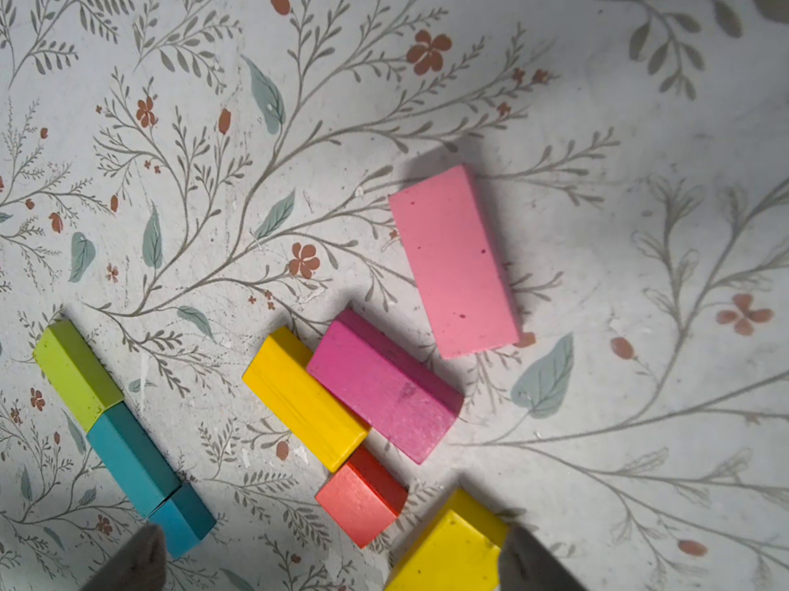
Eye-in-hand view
distance left right from fingers to the long teal block near <140, 468>? [centimeters] Roughly is fine. Leave out the unit. Use signs: + is right.

-12

With 20 centimetres more along my pointing direction, would I still be short of the long teal block near <140, 468>?

nope

what depth is the big yellow block near <332, 430> at
[centimeters] Roughly is fine. Leave out the unit.

19

Lateral shift needed to align the end effector with the square red block near <363, 496>? [centimeters] Roughly is fine. Leave out the unit. Use signs: + is right.

+1

how far ahead of the gripper tips is the square red block near <363, 496> along its axis
[centimeters] Roughly is fine. Leave out the unit.

7

